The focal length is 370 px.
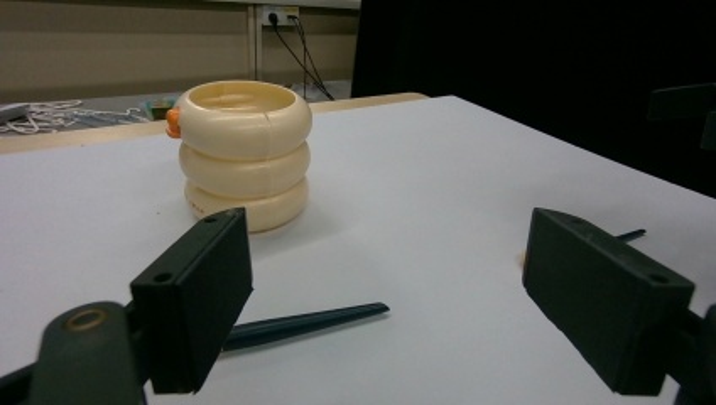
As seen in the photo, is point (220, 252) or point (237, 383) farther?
point (237, 383)

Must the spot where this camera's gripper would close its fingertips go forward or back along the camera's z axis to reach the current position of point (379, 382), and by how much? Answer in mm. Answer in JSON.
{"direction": "forward", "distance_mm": 89}

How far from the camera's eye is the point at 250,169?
0.26 metres

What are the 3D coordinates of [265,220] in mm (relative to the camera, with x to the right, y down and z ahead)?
(-72, 13, 287)

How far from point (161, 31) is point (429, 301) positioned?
1.55 metres

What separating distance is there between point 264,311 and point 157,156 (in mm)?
248

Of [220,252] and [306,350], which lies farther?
[306,350]

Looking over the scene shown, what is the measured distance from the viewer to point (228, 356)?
205 millimetres

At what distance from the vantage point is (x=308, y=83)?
1801 mm

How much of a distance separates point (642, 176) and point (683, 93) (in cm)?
24.5

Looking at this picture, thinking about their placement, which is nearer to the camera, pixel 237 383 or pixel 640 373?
pixel 640 373

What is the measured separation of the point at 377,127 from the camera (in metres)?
0.53

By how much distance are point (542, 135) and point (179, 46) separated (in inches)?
55.53

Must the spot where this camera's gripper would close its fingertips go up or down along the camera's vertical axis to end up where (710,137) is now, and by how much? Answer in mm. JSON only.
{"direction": "up", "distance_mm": 48}

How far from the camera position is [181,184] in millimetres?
348

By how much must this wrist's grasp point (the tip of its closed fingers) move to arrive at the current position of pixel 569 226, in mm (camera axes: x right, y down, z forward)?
(39, -2, -29)

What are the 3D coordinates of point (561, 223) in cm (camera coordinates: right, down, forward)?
(4.8, 0.5, 8.6)

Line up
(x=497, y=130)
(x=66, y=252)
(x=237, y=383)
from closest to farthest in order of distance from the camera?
1. (x=237, y=383)
2. (x=66, y=252)
3. (x=497, y=130)

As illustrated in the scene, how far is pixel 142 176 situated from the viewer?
0.35 meters

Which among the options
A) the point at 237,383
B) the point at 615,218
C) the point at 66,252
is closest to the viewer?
the point at 237,383

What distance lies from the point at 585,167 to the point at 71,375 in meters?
0.57

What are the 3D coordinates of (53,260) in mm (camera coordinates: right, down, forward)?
(-208, 39, 248)

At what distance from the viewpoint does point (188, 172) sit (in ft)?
0.90

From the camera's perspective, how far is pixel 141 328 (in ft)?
0.20

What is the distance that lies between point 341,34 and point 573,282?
1877 mm

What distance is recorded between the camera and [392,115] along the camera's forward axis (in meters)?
0.59

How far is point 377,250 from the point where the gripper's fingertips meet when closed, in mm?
189
